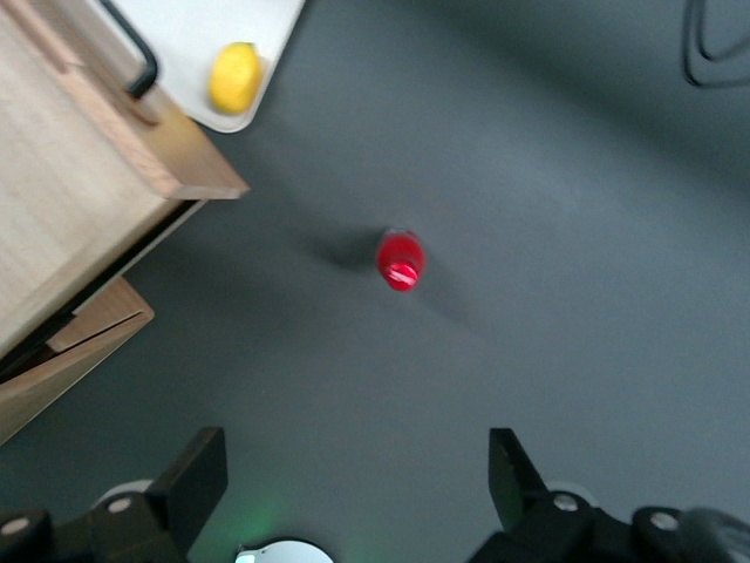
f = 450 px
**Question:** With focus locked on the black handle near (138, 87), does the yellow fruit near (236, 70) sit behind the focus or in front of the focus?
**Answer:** Behind the focus.

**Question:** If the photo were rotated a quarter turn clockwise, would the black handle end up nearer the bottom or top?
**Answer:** Top.

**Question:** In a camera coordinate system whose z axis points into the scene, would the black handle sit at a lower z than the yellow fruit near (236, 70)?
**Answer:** Yes.

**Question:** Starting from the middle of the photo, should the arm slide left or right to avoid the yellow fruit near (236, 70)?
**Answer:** Right.

